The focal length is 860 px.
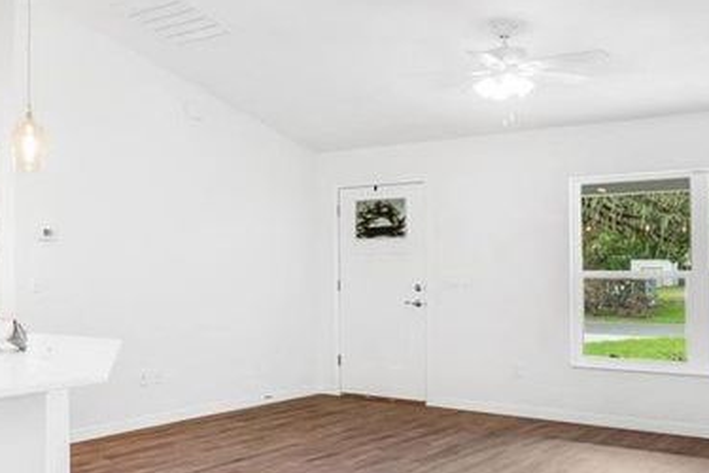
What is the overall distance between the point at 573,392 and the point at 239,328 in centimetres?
292

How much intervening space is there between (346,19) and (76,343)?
2.99m

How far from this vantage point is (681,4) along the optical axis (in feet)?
17.8

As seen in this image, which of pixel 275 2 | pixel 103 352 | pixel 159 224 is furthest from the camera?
pixel 159 224

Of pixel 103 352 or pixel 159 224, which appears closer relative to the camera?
pixel 103 352

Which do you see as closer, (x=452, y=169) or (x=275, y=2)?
(x=275, y=2)

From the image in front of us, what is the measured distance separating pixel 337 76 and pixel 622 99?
2141 mm

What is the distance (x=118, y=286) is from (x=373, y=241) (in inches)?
121

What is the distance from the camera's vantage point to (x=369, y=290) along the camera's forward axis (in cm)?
883

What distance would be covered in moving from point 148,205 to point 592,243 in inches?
149

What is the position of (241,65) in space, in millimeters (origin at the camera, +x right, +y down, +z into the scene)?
(-937, -1364, 6960)

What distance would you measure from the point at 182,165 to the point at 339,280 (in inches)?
95.0

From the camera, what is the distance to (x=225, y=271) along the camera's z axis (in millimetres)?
7732

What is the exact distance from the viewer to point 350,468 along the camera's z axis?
568 cm

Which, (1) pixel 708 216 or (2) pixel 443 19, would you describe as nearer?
(2) pixel 443 19

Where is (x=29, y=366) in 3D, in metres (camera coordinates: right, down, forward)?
(-1.24, 0.49, 3.11)

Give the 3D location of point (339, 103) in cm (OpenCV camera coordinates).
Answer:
(-18, -114, 763)

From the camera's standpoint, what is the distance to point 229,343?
7732 millimetres

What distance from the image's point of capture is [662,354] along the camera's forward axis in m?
7.55

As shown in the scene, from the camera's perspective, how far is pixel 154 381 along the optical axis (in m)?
6.82

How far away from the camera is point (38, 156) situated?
379 cm

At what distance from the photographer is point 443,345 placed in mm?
8394

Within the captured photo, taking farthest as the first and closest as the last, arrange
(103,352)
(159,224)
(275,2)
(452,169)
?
(452,169) > (159,224) > (275,2) > (103,352)
